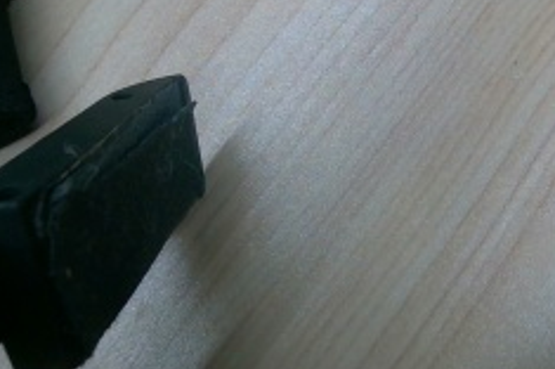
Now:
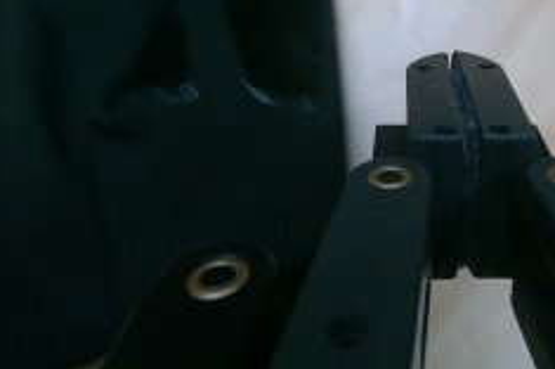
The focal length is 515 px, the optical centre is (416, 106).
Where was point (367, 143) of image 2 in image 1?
out of view
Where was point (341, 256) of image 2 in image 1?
on the gripper
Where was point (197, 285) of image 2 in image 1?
on the gripper
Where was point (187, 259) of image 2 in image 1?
on the gripper
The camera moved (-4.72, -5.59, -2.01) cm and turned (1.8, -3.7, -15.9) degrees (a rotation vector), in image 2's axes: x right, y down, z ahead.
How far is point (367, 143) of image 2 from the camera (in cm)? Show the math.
In image 1: out of view, so can't triangulate
Depth by eye ≈ 13.8 cm
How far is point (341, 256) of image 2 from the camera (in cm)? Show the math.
In image 1: it moves with the camera, so can't triangulate
Depth by eye ≈ 6.2 cm
